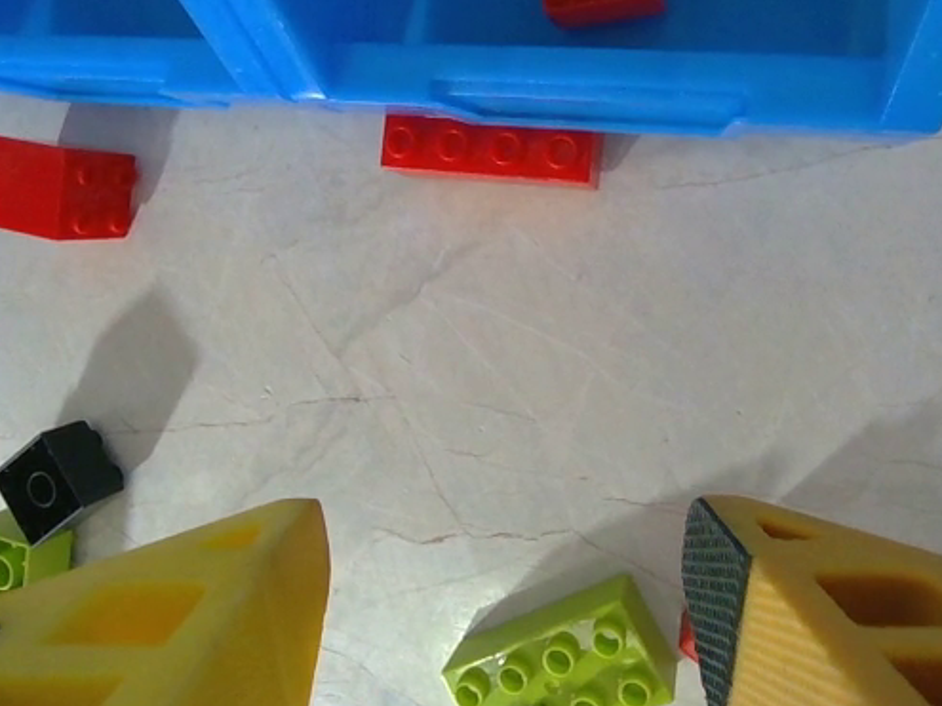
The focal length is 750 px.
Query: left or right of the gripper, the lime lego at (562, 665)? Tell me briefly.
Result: Should be right.
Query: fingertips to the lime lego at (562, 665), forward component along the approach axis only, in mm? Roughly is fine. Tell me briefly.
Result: I'd say 75 mm.
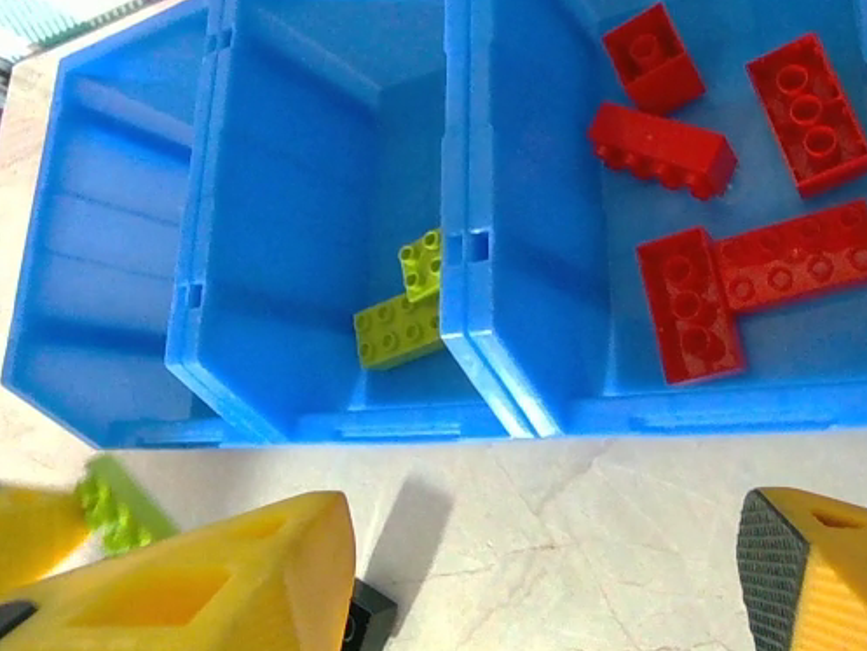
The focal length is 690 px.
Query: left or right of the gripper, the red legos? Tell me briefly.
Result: Should be right.
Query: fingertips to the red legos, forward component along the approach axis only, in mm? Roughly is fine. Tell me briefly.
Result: I'd say 192 mm.
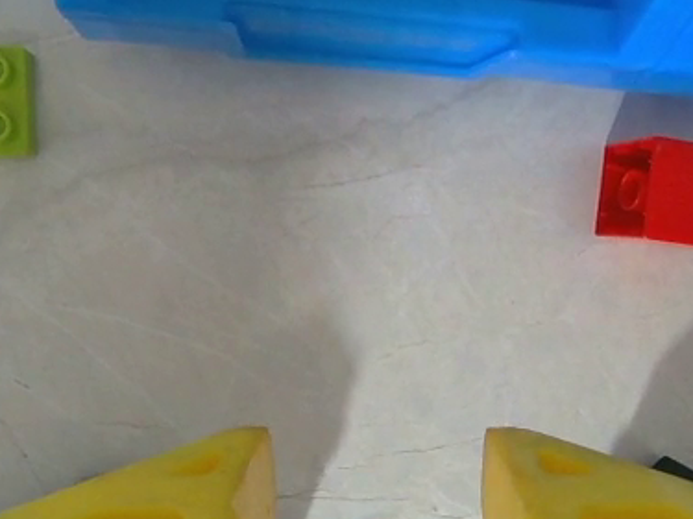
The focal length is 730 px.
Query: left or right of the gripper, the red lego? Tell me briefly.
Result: Should be right.
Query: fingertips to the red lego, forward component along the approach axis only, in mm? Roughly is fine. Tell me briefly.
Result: I'd say 130 mm.
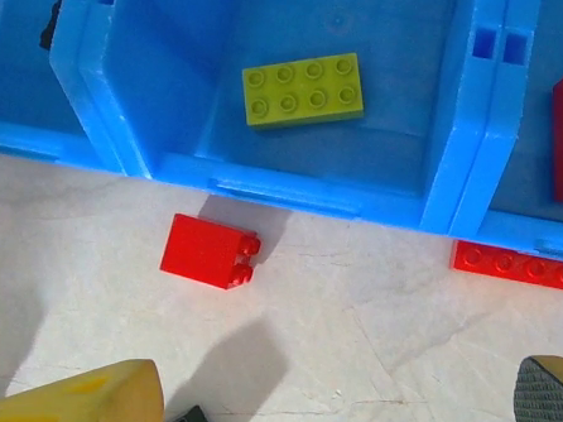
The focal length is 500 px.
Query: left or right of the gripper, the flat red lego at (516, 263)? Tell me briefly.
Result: Should be right.
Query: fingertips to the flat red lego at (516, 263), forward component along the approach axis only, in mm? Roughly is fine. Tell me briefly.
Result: I'd say 143 mm.
